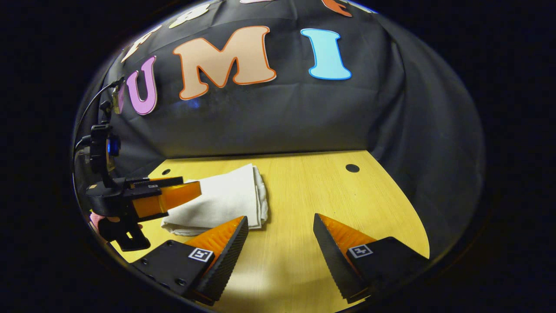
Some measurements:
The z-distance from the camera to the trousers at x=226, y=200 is 0.338 m.
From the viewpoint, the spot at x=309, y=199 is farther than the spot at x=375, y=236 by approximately 0.147 m.
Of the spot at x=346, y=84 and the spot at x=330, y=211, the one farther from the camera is the spot at x=346, y=84.
